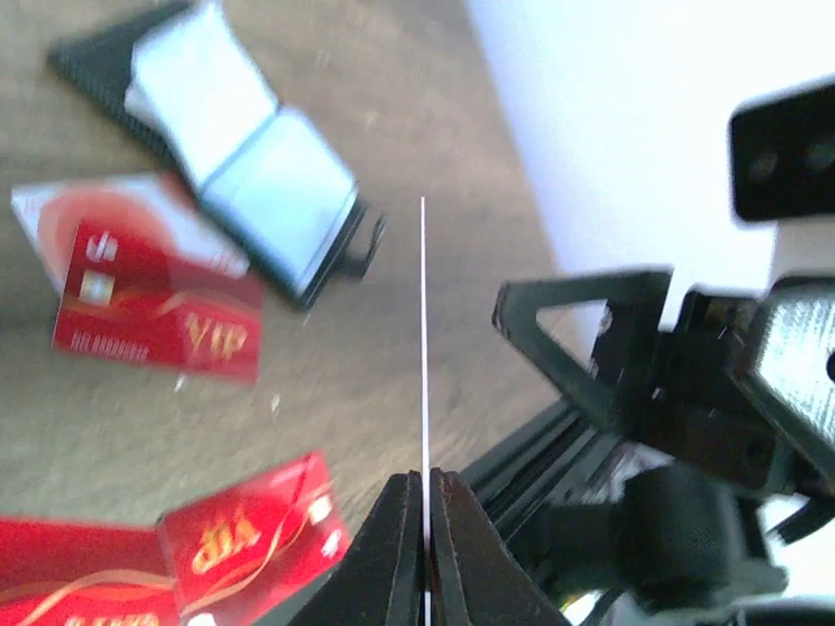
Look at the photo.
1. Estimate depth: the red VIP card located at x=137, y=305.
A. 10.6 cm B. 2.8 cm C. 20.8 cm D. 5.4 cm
C
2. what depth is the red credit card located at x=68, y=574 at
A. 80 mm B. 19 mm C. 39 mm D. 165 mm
D
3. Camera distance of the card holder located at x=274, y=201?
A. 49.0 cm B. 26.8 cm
B
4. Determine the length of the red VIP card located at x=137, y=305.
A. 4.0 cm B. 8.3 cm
B
